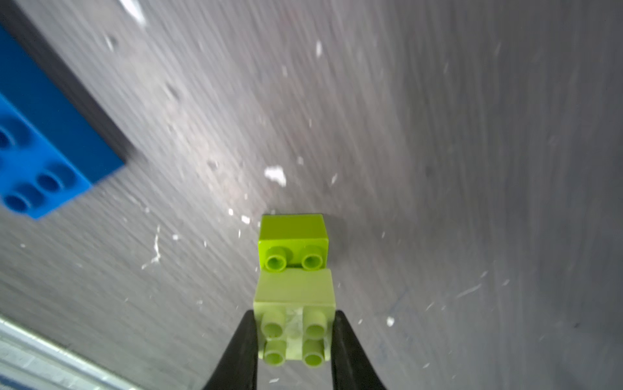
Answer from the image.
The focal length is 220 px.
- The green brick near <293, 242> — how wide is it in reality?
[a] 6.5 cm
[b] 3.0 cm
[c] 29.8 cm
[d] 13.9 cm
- [b] 3.0 cm
